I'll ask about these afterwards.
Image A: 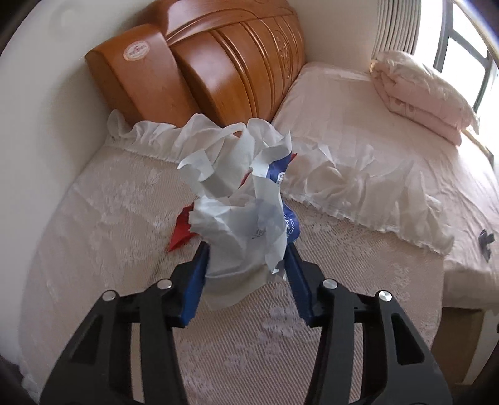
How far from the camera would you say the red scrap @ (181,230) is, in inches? around 6.9 inches
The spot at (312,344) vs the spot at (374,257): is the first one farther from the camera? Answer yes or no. no
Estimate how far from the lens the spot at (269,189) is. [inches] around 4.1 inches
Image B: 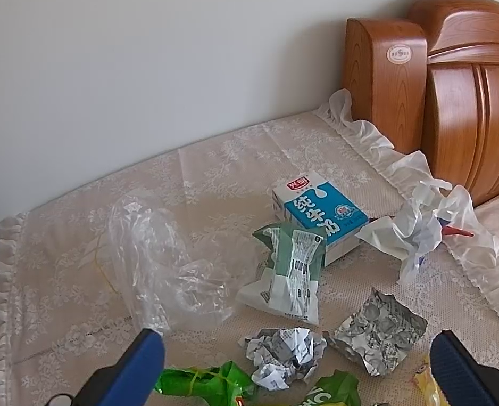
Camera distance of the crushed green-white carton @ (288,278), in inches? around 11.7 inches
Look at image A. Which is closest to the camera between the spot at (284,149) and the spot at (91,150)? the spot at (284,149)
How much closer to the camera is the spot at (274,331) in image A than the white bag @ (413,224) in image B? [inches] 6.9 inches
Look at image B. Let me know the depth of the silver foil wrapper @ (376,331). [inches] around 11.3 inches
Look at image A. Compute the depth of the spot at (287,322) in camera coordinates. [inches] around 5.1 inches
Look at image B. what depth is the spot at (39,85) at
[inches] around 16.2 inches
